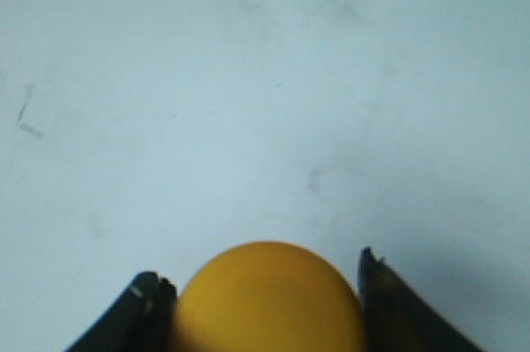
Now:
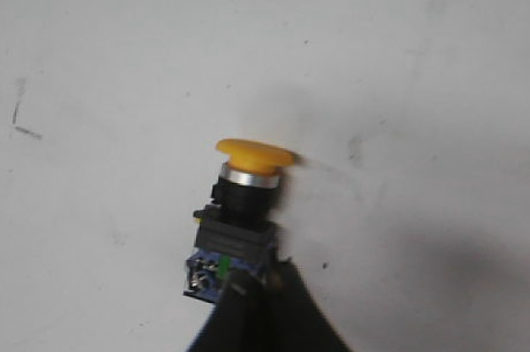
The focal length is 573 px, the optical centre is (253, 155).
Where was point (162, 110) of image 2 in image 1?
[151, 126]
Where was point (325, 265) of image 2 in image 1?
hidden
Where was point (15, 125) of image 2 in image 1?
[20, 123]
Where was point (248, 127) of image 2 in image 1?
[222, 150]
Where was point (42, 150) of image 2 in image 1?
[42, 148]
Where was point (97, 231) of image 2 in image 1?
[80, 224]
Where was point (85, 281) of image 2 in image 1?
[64, 267]
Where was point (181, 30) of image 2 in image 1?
[176, 61]
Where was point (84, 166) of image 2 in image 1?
[77, 166]
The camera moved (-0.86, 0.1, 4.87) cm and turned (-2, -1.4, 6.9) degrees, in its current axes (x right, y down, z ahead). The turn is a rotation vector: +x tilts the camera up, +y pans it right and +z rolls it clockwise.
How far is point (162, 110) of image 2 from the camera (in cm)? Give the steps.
Same point in image 1: (151, 126)
Lens distortion: small
Corrected for the turn = (151, 126) rotated by (2, 1.4, -6.9) degrees = (161, 118)
Disparity in y = 118 - 110 = 8 px, too small to triangulate
Depth by eye ≈ 30.3 cm
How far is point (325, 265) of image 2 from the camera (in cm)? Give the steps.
Same point in image 1: hidden, so can't triangulate
Depth by eye ≈ 29.0 cm
